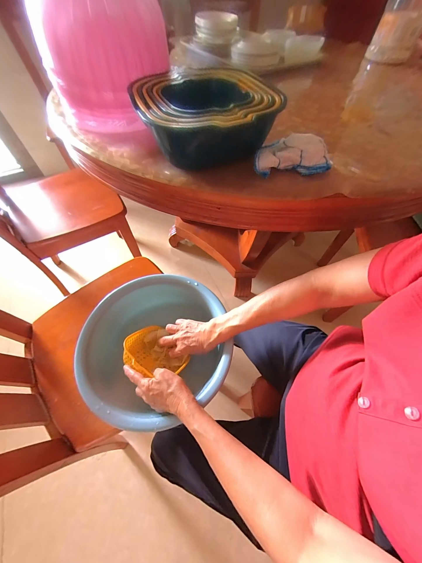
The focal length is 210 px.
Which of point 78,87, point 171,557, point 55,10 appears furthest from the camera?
point 171,557

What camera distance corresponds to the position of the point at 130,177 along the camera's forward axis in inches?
15.82

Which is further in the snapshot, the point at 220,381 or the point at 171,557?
the point at 171,557

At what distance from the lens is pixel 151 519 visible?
27.28 inches

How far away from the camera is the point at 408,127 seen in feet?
1.59

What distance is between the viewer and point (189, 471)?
43.1 cm

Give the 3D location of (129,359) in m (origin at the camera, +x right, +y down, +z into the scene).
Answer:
(-0.162, 0.155, 0.420)

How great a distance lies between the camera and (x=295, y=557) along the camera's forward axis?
0.19 meters

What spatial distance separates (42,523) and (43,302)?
1236mm

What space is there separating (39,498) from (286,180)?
3.777 ft

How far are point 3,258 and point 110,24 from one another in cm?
150.0

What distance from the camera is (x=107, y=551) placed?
0.66m

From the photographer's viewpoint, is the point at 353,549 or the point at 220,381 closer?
the point at 353,549

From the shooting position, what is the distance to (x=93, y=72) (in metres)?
0.38

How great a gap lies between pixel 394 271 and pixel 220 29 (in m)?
0.93

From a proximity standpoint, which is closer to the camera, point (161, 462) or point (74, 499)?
point (161, 462)

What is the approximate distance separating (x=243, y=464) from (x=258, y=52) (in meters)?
1.02

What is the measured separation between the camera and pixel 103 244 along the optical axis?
1.42 m

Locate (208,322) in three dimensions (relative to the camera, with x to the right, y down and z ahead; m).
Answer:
(-0.005, 0.088, 0.455)

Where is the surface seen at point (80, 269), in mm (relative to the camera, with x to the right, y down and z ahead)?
(-870, -83, 1418)

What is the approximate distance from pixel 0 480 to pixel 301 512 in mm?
402

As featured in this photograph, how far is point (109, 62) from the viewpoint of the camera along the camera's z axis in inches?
14.78

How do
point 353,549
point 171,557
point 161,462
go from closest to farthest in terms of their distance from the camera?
point 353,549
point 161,462
point 171,557
